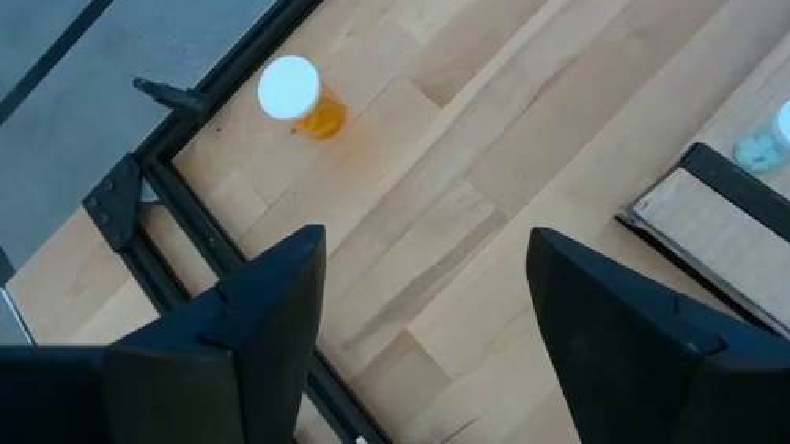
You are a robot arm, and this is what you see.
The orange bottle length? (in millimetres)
74
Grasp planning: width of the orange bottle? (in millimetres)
37
